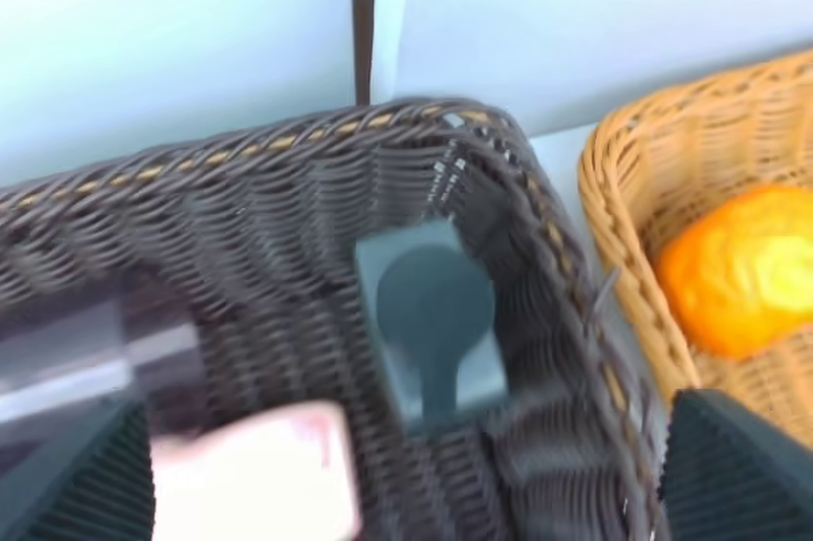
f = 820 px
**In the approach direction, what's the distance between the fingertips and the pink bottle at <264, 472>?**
0.133m

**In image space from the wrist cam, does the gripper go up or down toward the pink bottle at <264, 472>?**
Down

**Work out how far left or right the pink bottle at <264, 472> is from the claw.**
0.045m left

